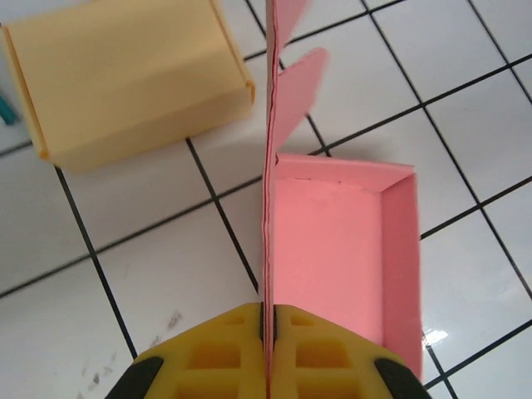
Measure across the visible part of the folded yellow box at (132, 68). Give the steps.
True span ≈ 14.8 cm
Endpoints: (21, 104), (230, 38)
Apparent span = √((230 - 21)² + (104 - 38)²) = 219 px
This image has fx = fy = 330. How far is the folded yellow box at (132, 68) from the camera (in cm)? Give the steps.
Distance from the camera = focal length · true span / apparent span = 330 · 14.8 / 219 = 22.3 cm
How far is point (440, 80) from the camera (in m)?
0.30
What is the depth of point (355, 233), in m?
0.26
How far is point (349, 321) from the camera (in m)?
0.25
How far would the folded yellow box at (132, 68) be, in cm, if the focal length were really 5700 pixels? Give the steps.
Distance from the camera = focal length · true span / apparent span = 5700 · 14.8 / 219 = 385.2 cm
